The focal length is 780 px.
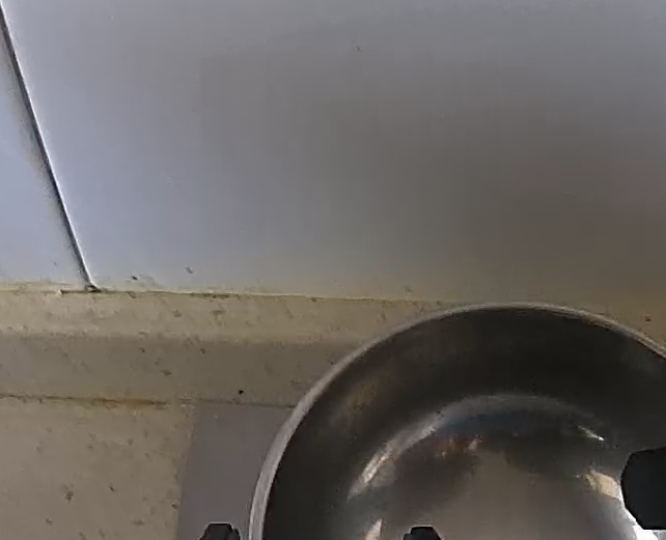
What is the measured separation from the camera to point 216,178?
0.597 feet

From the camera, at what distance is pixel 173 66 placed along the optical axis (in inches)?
6.25

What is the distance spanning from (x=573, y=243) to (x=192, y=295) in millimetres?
106

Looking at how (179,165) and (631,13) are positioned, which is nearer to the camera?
(631,13)

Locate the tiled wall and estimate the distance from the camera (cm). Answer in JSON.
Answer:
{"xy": [330, 80], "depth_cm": 15.9}

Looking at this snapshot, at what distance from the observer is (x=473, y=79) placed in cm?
15.4

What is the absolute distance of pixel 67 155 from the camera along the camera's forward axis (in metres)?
0.180

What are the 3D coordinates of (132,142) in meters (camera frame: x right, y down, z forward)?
(-0.047, -0.030, 0.175)

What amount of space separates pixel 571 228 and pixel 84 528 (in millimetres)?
165

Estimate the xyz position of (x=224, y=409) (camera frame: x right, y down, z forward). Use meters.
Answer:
(-0.033, 0.043, 0.232)

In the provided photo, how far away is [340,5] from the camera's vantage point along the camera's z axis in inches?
5.70

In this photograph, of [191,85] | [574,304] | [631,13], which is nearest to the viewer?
[631,13]

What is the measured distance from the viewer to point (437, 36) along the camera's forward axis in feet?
0.486

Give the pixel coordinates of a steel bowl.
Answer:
(493, 494)

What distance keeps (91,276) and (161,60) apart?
0.260 feet

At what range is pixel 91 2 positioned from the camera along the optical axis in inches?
5.78

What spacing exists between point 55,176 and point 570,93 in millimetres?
123

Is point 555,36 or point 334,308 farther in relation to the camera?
point 334,308

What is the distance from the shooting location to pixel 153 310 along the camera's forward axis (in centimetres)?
21.9
